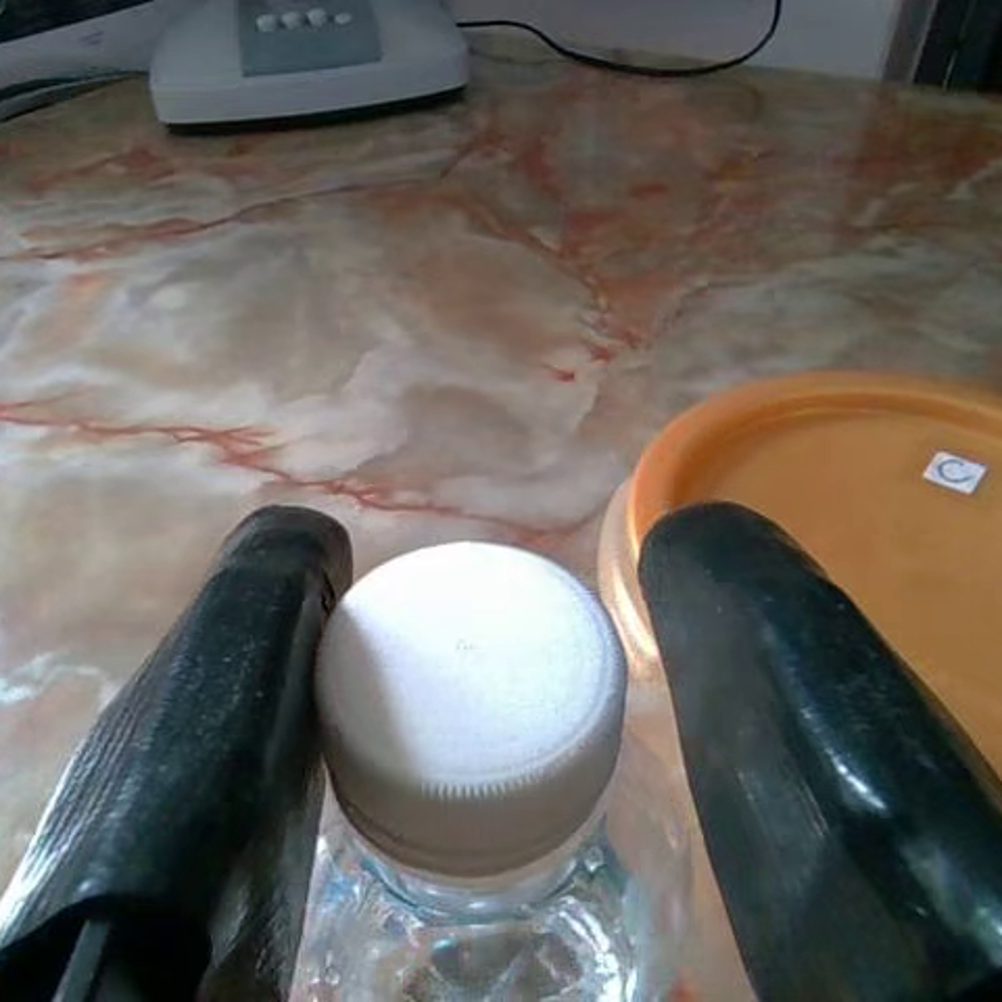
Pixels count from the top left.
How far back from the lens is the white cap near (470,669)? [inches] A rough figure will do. About 3 inches
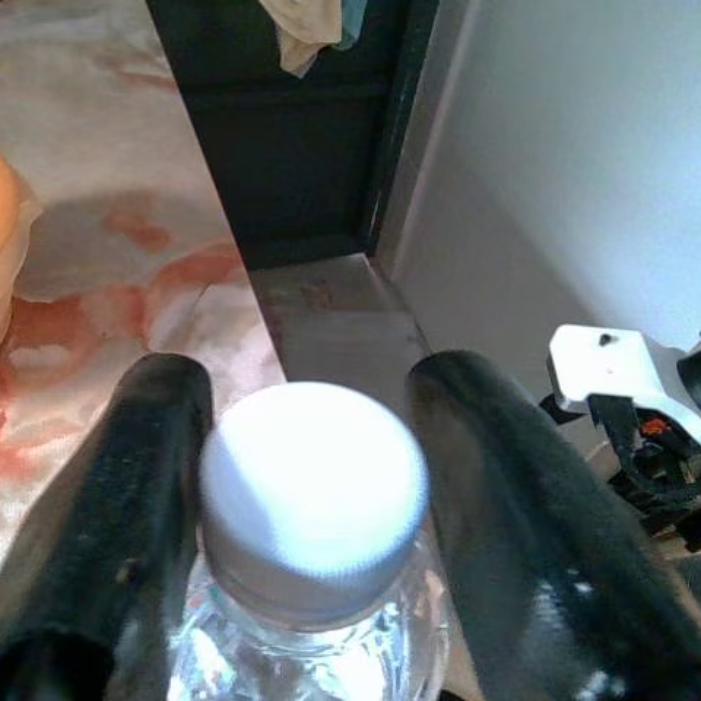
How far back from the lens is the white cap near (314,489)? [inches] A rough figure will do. About 3 inches
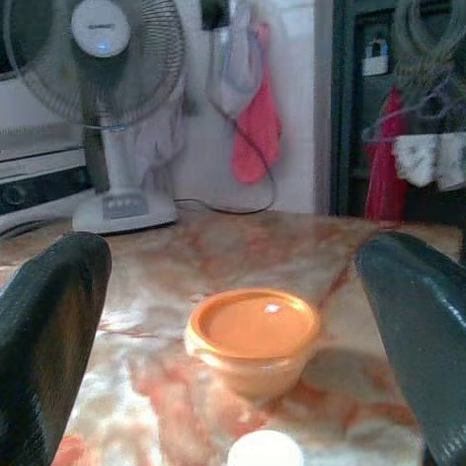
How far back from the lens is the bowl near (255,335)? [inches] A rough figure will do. About 15 inches
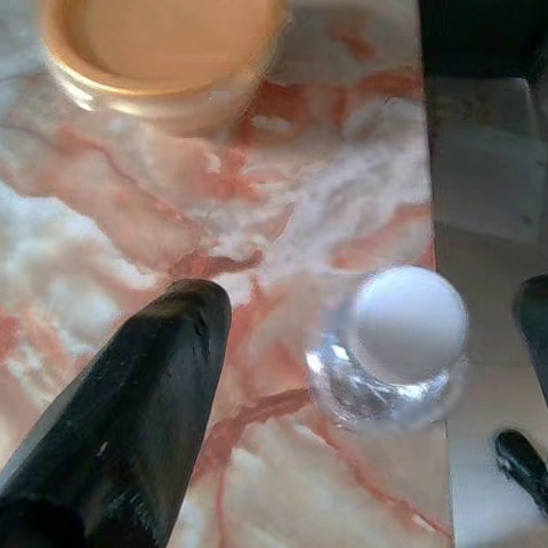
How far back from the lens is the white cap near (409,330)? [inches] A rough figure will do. About 4 inches
